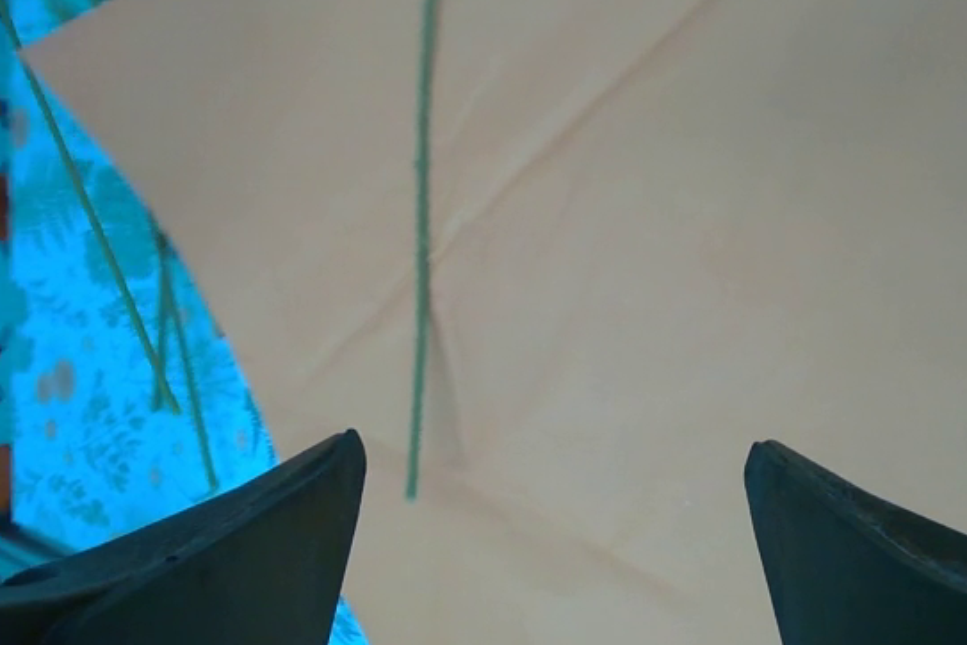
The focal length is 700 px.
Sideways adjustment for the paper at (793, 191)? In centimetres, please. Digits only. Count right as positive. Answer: +9.6
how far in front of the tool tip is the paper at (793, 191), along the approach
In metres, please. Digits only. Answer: 0.158
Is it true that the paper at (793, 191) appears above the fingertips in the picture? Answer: yes
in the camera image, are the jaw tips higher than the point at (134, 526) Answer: yes
